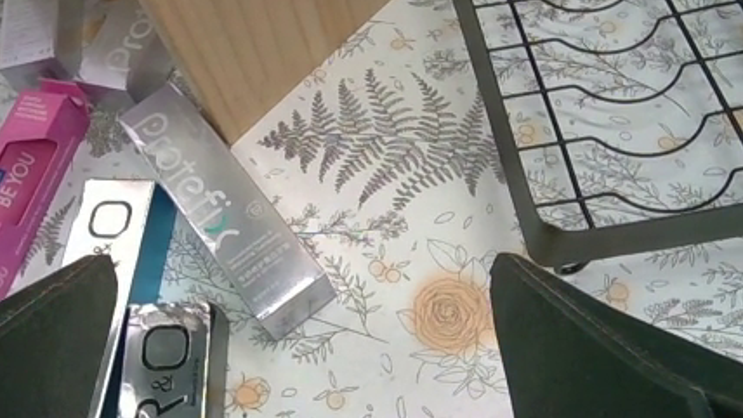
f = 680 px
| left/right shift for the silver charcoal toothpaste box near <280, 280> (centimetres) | 1.3 left |
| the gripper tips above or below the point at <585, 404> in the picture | above |
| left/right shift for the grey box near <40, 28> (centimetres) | 18.8 left |
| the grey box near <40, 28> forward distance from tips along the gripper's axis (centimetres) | 31.1 |
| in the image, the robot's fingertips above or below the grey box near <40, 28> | below |
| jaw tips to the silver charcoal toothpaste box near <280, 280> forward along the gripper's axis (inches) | 4.3 |
